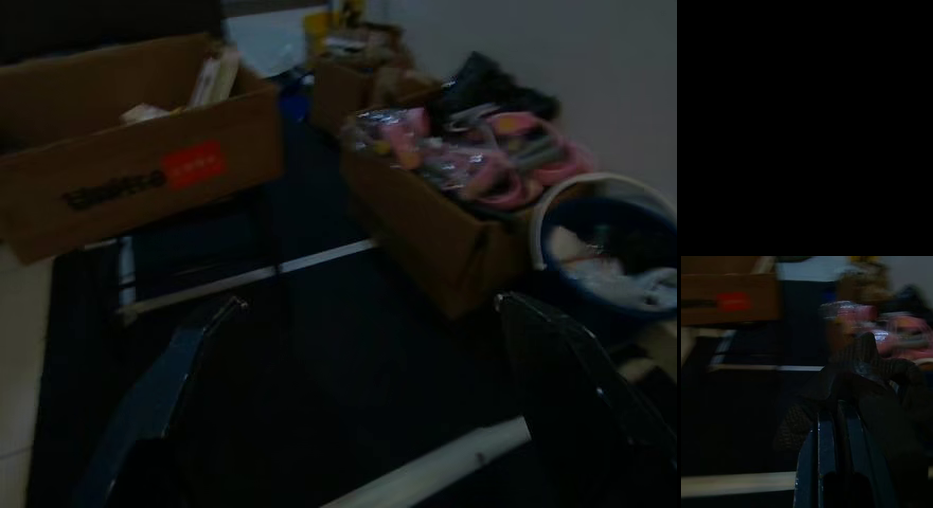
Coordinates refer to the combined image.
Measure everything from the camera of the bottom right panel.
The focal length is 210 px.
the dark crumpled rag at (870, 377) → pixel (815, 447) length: 6 cm.
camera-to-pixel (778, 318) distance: 88 cm.
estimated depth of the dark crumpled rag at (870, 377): 12 cm.
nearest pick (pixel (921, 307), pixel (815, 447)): Pixel (815, 447).
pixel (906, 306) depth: 97 cm.
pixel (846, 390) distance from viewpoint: 11 cm.
